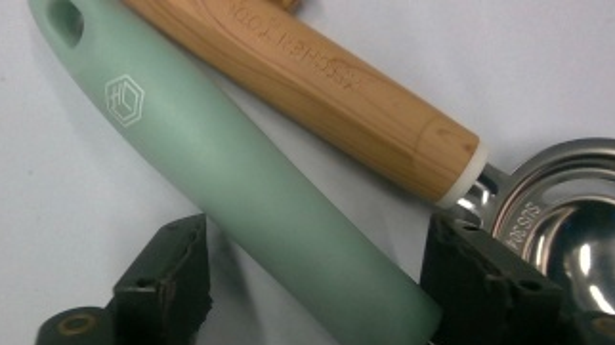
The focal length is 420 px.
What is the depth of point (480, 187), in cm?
11.3
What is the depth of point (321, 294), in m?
0.099
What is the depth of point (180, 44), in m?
0.117
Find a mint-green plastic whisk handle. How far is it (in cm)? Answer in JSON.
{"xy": [243, 180], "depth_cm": 9.8}
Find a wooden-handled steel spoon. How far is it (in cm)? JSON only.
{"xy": [329, 73], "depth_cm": 10.5}
